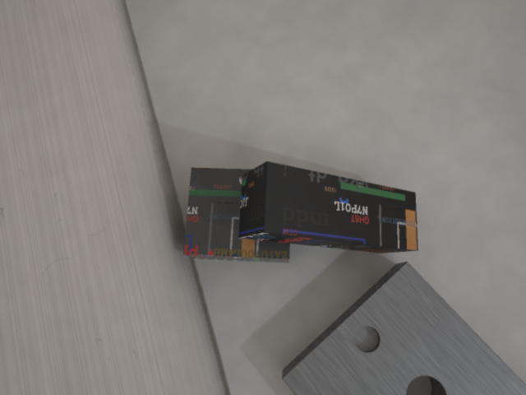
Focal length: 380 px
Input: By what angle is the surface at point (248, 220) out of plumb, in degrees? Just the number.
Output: 31
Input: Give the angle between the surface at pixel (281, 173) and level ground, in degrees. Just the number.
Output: 31
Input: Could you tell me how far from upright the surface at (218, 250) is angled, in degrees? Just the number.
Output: 90
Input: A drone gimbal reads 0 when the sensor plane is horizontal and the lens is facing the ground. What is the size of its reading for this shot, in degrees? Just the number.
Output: 14
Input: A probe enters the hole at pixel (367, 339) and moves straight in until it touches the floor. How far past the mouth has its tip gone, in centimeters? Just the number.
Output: 0.9
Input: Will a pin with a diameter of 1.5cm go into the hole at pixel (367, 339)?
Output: yes
